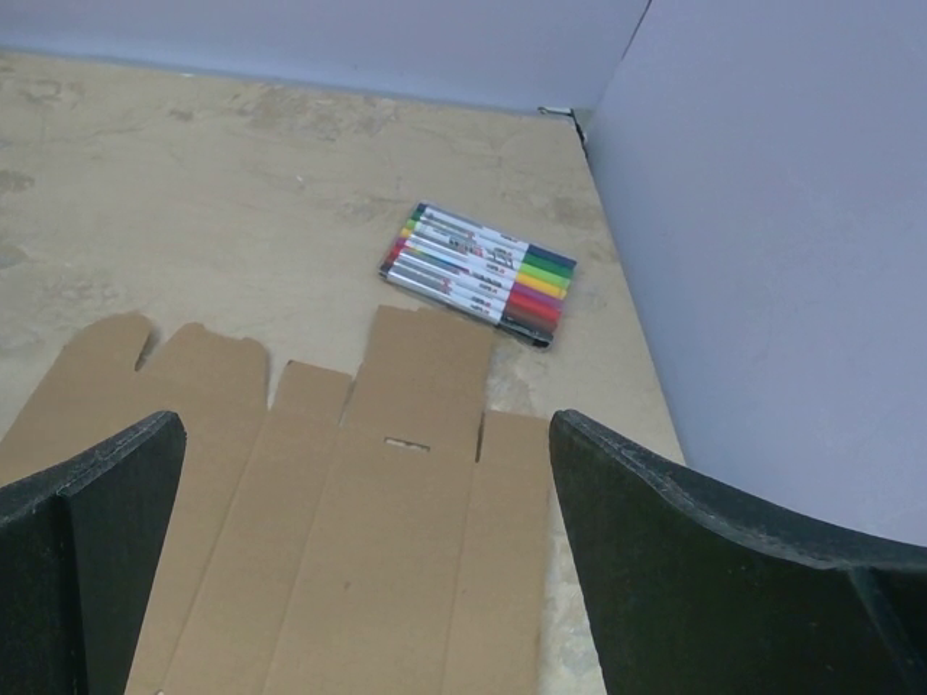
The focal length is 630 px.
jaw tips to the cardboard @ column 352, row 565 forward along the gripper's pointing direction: 53 millimeters
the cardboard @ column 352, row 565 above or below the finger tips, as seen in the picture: below
